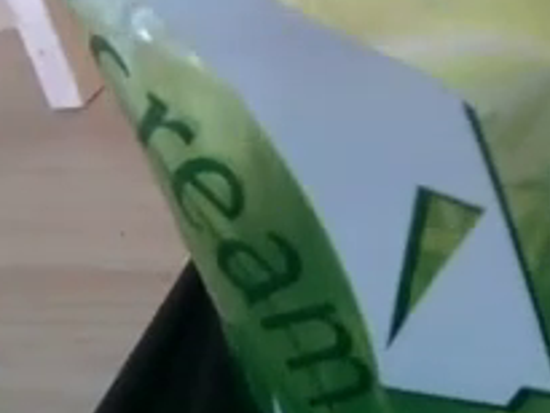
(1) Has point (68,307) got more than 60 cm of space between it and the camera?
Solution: no
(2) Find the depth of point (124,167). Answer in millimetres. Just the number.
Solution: 331
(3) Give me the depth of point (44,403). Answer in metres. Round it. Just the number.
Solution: 0.24
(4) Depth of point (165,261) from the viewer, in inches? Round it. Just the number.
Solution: 11
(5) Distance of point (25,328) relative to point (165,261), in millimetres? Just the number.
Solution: 45
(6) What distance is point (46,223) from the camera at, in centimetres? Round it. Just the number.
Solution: 31
